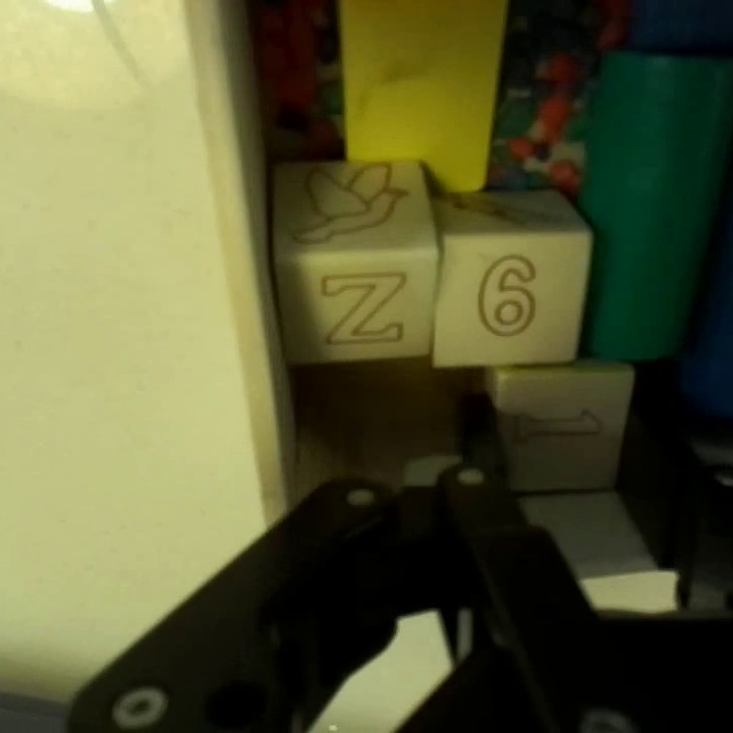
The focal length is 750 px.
To fit around the white block seen at (x=356, y=252), the fingers should spread 0.028 m.
From the viewpoint of this photo, the white block seen at (x=356, y=252) is 0.128 m away.
The distance from the camera to the yellow block seen at (x=419, y=44) comes out to 0.136 m.
The distance of the yellow block seen at (x=419, y=44) from the white block seen at (x=356, y=252) is about 0.042 m.
